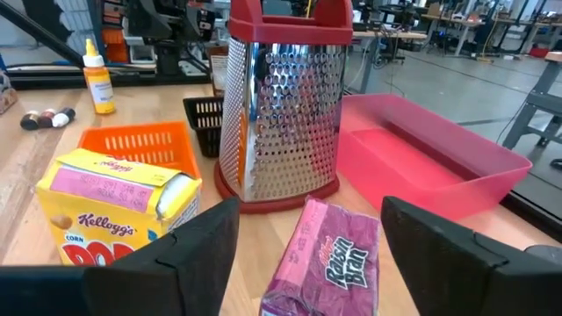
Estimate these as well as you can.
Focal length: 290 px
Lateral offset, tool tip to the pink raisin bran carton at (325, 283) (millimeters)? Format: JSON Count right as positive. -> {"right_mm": 6}
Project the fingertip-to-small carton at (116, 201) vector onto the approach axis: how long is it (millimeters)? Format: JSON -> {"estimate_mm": 26}
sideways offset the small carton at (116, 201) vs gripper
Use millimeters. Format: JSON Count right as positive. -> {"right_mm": -92}
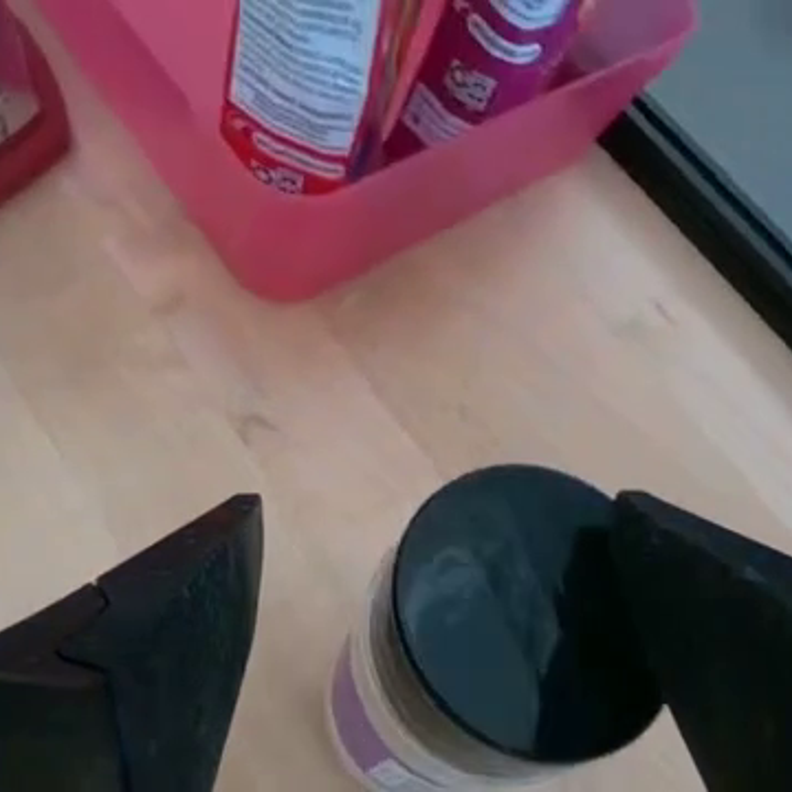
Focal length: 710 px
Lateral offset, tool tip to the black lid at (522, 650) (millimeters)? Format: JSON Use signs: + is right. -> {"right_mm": 11}
